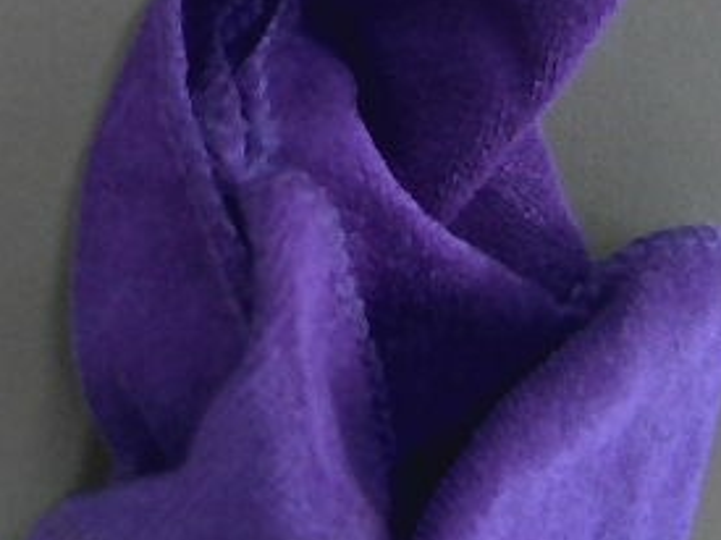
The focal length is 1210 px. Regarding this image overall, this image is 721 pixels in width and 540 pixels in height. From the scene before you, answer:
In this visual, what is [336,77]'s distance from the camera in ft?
0.598

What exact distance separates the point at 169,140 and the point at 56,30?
0.101ft

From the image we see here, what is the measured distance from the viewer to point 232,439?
151mm

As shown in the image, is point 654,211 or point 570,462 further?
point 654,211

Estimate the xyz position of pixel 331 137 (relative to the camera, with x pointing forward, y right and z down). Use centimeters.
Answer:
(17.9, -0.4, -2.0)

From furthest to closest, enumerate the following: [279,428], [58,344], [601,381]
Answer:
[58,344] > [601,381] > [279,428]

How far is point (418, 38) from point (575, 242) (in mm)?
47

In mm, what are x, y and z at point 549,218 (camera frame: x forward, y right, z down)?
(202, 31, -9)

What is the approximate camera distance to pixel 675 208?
0.215 meters

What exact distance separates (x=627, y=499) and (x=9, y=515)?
0.097m

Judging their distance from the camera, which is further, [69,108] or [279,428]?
[69,108]

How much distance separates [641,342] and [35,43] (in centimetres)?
10.3

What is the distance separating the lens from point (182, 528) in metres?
0.152

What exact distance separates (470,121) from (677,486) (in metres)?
0.064

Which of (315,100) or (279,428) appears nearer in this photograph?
(279,428)

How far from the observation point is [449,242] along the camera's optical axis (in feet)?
0.603

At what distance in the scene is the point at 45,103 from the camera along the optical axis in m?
0.189

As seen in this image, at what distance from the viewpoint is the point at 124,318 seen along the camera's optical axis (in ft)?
0.592

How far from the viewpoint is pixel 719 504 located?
226 mm

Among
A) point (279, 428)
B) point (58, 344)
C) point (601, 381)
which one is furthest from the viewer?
point (58, 344)

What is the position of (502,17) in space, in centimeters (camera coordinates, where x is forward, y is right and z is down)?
(17.1, 2.0, -3.6)

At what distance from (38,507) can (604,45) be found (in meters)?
0.122

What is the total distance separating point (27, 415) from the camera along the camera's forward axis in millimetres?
197
